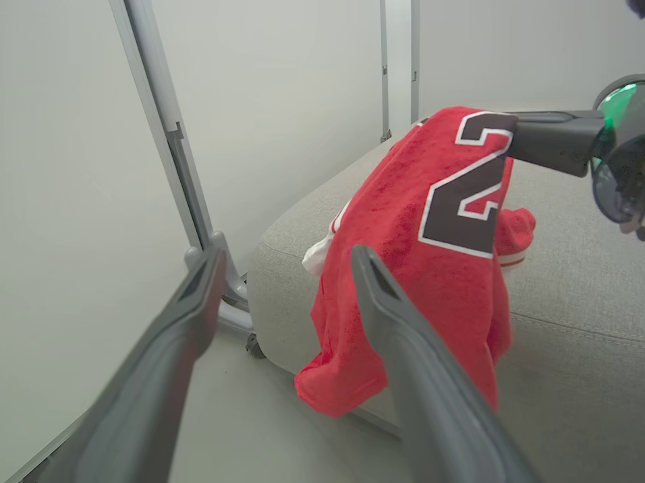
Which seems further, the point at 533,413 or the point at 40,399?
the point at 40,399

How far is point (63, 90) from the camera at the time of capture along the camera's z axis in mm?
453

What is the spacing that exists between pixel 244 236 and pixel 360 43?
860mm

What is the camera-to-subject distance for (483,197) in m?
0.167

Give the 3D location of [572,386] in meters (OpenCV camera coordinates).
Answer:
(0.220, 0.128, 0.302)

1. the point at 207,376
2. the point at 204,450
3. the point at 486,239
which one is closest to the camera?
the point at 486,239

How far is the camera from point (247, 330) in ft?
2.434

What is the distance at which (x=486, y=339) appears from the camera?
17.9 centimetres

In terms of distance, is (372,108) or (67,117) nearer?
(67,117)

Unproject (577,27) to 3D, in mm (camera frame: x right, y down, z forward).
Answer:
(799, -673, 1029)

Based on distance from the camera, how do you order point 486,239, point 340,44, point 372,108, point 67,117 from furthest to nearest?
point 372,108
point 340,44
point 67,117
point 486,239

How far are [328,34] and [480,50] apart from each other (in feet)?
1.967

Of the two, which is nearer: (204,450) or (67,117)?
(67,117)

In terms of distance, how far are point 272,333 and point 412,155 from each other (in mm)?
418

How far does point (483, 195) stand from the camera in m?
0.168

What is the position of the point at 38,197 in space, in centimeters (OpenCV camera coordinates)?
(-42.4, -6.6, 45.2)

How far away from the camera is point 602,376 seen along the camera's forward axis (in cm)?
29.1

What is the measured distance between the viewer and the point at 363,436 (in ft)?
1.881

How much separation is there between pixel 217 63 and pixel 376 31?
2.807 ft

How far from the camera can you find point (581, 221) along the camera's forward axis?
1.290ft

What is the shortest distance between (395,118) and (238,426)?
54.78 inches

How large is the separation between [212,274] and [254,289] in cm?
45.2

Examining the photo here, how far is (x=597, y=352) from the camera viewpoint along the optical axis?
0.294m
